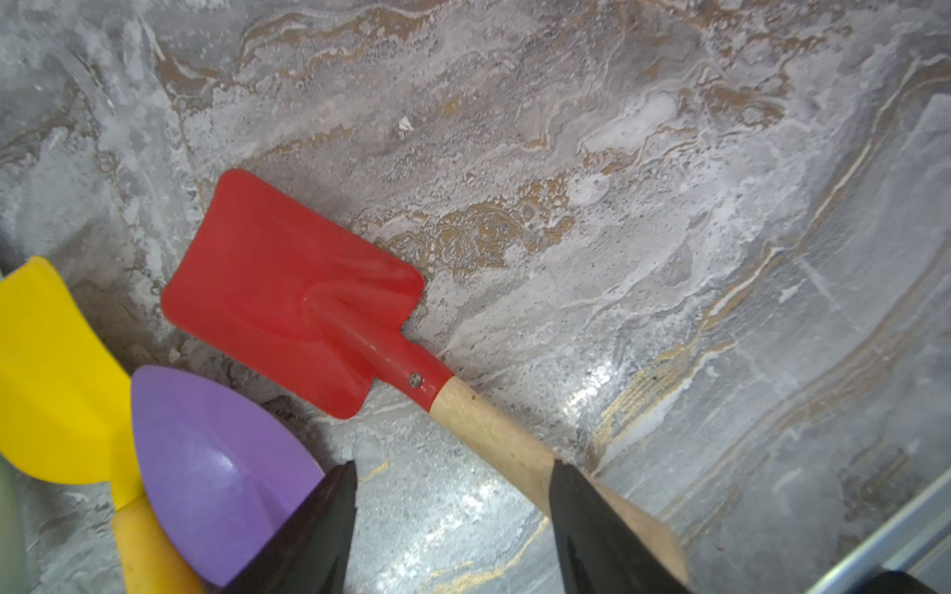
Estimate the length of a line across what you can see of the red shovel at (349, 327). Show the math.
Physical size ≈ 14.7 cm
Edges: (194, 239), (513, 421)
Size in pixels = √((513 − 194)² + (421 − 239)²) = 367 px
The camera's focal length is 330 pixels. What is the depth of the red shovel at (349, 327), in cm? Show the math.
Depth = focal length × physical size ÷ size in pixels = 330 × 14.7 ÷ 367 = 13.2 cm
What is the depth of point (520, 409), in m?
0.143
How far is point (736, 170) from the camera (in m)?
0.135
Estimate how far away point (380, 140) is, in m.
0.147
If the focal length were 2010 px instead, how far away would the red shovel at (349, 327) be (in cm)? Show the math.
Depth = focal length × physical size ÷ size in pixels = 2010 × 14.7 ÷ 367 = 80.5 cm
